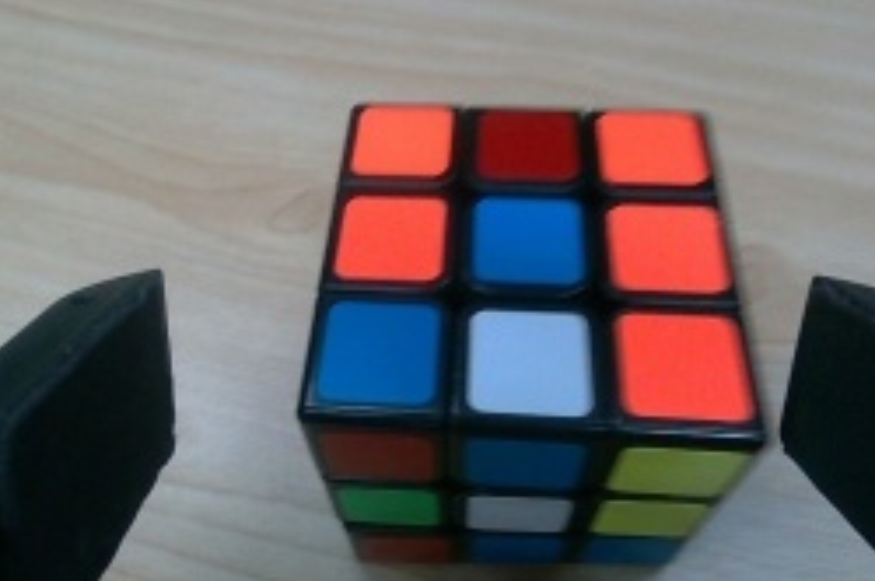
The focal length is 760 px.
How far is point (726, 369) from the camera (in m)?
0.089
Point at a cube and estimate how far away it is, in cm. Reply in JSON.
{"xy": [530, 334], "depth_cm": 8.0}
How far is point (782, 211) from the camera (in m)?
0.175
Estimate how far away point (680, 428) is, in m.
0.089
